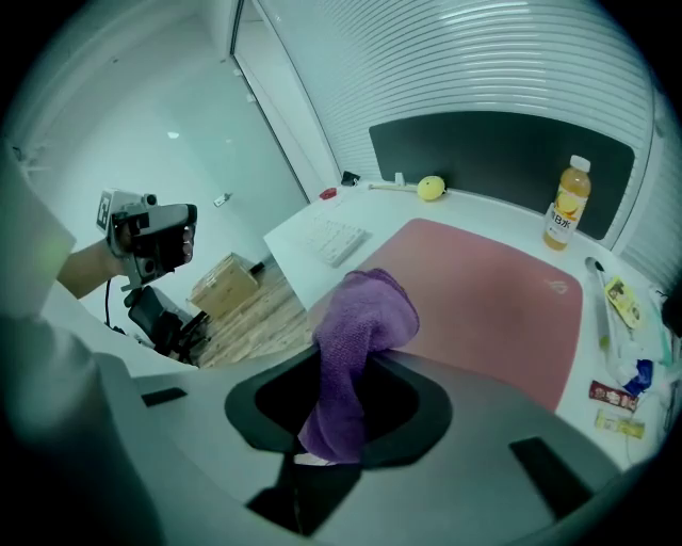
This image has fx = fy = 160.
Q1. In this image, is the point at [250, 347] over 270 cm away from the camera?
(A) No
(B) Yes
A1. A

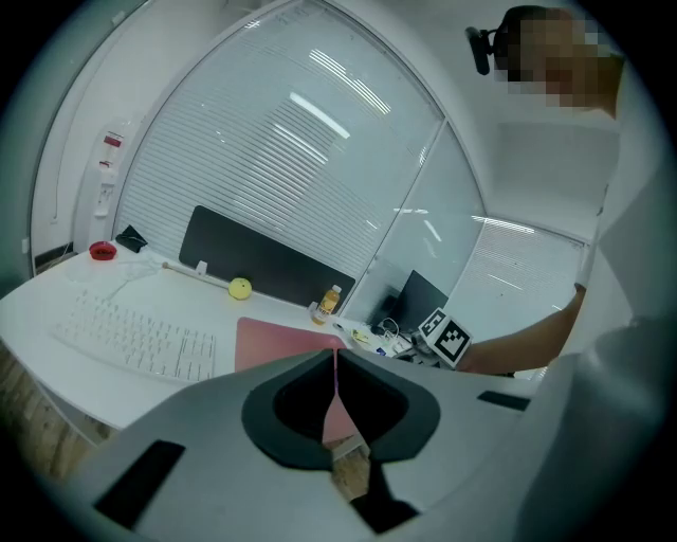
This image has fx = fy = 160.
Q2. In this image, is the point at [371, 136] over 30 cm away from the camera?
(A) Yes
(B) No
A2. A

